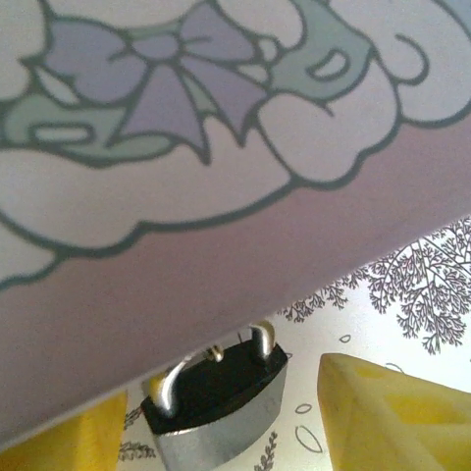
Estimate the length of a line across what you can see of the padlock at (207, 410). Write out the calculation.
Actual size ≈ 3.7 cm
Edge pixels: (154, 439), (287, 368)
Apparent size = √((287 − 154)² + (439 − 368)²) = 151 px
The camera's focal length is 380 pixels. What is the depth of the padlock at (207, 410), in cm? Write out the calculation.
Distance from the camera = focal length × actual size ÷ apparent size = 380 × 3.7 ÷ 151 = 9.3 cm
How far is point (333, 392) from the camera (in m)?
0.080
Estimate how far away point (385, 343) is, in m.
0.120
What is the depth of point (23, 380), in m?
0.047
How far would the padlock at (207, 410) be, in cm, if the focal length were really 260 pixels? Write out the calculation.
Distance from the camera = focal length × actual size ÷ apparent size = 260 × 3.7 ÷ 151 = 6.4 cm
